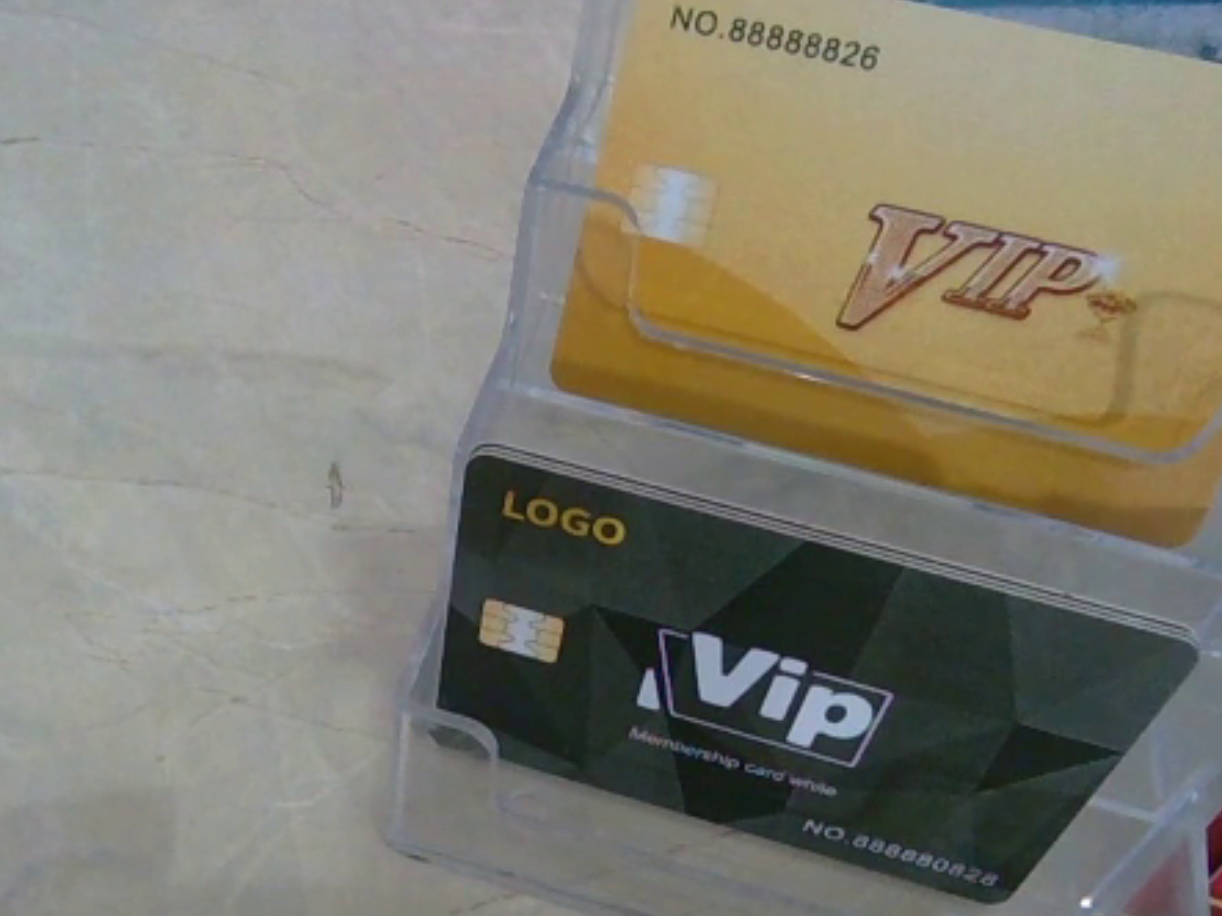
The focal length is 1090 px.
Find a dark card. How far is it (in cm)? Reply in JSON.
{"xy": [897, 718], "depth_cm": 13.3}
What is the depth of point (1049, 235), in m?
0.130
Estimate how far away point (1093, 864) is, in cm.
14.9
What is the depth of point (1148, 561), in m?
0.140
